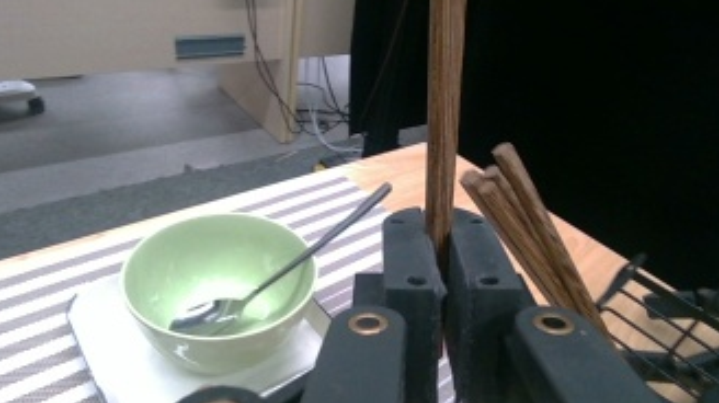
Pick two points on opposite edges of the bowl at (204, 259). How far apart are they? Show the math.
Real span ≈ 12.0 cm
Opposite edges: (145, 334), (301, 240)
Apparent span = √((301 - 145)² + (334 - 240)²) = 182 px
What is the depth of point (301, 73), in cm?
197.0
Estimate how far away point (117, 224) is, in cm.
127.1
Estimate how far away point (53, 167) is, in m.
1.415
